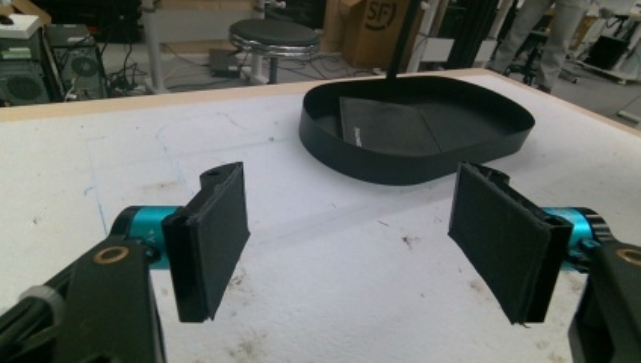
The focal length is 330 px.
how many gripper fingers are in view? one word Two
Depth to the surface at (378, 185), please. 10.9 inches.
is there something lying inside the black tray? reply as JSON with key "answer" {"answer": "yes"}
Compute the depth of the tray at (393, 168) in camera coordinates. 10.6 inches.
How far from the camera would you say the surface at (133, 148) is? 10.4 inches.
What's the range from the camera to the surface at (203, 65)? 84.8 inches.
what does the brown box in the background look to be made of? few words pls Brown cardboard
